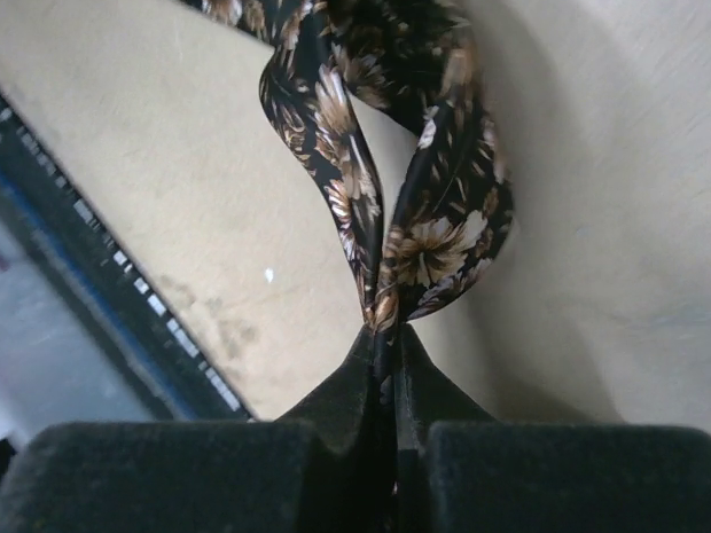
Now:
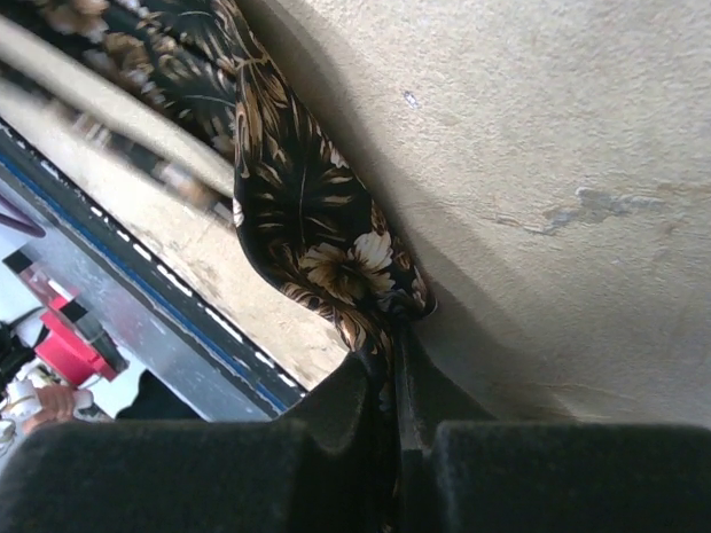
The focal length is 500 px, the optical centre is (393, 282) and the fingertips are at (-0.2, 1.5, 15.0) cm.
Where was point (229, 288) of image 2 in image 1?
[264, 350]
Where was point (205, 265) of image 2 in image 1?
[247, 325]
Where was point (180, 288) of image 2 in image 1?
[185, 346]
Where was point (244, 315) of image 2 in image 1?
[262, 379]
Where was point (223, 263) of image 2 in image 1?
[276, 325]
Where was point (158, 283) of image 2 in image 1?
[153, 339]
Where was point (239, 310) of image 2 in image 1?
[258, 373]
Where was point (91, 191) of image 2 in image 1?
[128, 237]
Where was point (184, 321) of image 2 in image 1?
[163, 382]
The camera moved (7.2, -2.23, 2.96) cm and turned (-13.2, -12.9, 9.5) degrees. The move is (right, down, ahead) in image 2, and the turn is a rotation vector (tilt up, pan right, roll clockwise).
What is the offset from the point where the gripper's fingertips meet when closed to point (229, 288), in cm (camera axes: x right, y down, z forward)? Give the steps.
In image 1: (264, 350)
Lens distortion: small
With the camera's turn undone = (264, 350) rotated by (13.2, 12.9, -9.5) degrees = (383, 244)
Shift in x = 383 − 229 = 154 px
Pixels from centre = 383 − 393 = -10 px
Depth = (focal length × move right − pixels from centre × move ahead) / shift = (500 × 7.2 − (-10) × 2.96) / 154 = (3600 − (-29.6)) / 154 = 3629.6 / 154 = 23.6 cm
Right of the camera = (x − centre x) × depth / focal length = (229 − 393) × 23.6 / 500 = -7.7 cm
Down from the camera = (y − centre y) × depth / focal length = (288 − 282) × 23.6 / 500 = 0.3 cm
From the fingertips = (right, down, depth) − fingertips = (-7.7, 0.3, 23.6) − (-0.2, 1.5, 15.0) = (-7.5, -1.2, 8.6) cm
Would the fingertips close on that exact spot? no
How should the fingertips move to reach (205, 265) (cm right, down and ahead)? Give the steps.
In image 1: (247, 325)
Lens distortion: small
With the camera's turn undone = (247, 325) rotated by (13.2, 12.9, -9.5) degrees = (363, 223)
Shift in x = 363 − 205 = 158 px
Pixels from centre = 363 − 393 = -30 px
Depth = (focal length × move right − pixels from centre × move ahead) / shift = (500 × 7.2 − (-30) × 2.96) / 158 = (3600 − (-88.8)) / 158 = 3688.8 / 158 = 23.3 cm
Right of the camera = (x − centre x) × depth / focal length = (205 − 393) × 23.3 / 500 = -8.8 cm
Down from the camera = (y − centre y) × depth / focal length = (265 − 282) × 23.3 / 500 = -0.8 cm
From the fingertips = (right, down, depth) − fingertips = (-8.8, -0.8, 23.3) − (-0.2, 1.5, 15.0) = (-8.6, -2.3, 8.3) cm
Would the fingertips close on that exact spot? no
